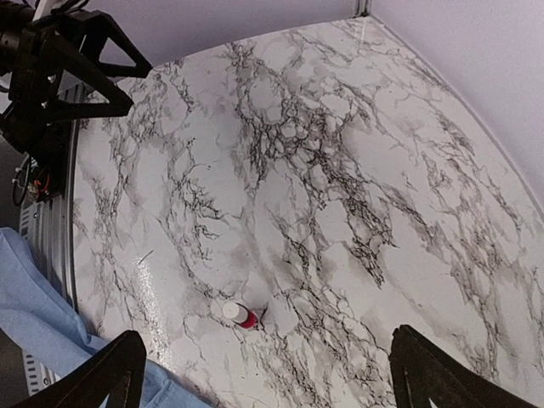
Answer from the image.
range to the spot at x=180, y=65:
21.3 in
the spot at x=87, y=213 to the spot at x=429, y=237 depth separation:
2.3 in
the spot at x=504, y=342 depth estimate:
10.2 in
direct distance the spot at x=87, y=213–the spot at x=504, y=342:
24.4 in
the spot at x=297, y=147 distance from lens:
16.4 in
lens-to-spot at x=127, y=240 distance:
14.5 in
